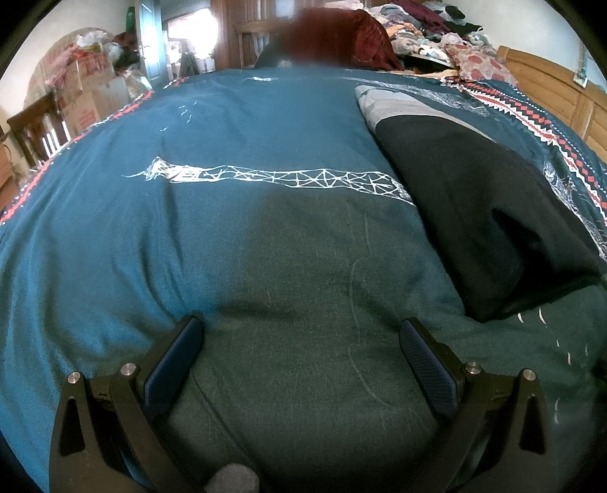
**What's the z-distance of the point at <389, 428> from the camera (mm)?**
66 millimeters

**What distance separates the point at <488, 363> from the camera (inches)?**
3.1 inches

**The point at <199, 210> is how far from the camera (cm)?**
13.9 centimeters

